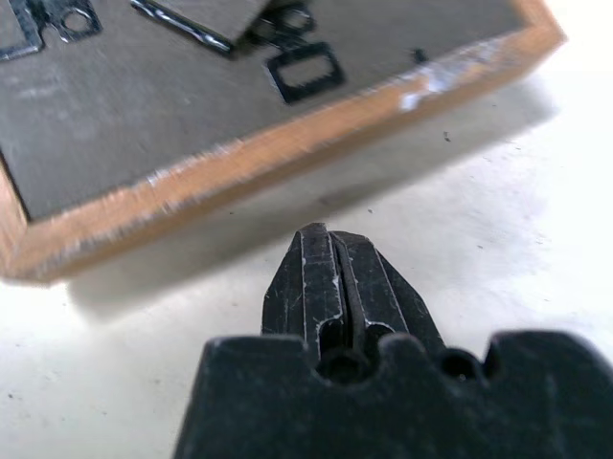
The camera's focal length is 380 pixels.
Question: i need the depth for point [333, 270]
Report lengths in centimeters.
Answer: ~8.2 centimeters

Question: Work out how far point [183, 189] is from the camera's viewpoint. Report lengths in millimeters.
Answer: ~100 millimeters

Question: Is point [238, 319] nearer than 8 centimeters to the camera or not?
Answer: no

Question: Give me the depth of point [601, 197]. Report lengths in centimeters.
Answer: ~13.5 centimeters

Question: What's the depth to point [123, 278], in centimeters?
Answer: ~11.6 centimeters

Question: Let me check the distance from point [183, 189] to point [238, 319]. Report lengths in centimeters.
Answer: ~4.2 centimeters

